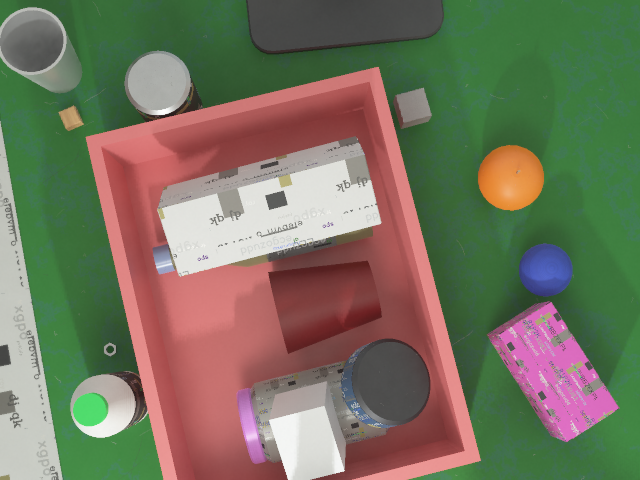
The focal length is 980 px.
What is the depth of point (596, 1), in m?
1.12
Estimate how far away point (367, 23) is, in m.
1.10
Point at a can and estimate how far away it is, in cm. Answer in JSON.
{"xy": [385, 383], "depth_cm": 95.2}
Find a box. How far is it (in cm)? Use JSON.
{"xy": [553, 371], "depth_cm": 100.6}
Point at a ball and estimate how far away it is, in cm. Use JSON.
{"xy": [545, 270], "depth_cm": 103.0}
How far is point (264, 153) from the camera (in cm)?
109.3
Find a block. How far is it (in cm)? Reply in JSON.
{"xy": [308, 432], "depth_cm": 92.6}
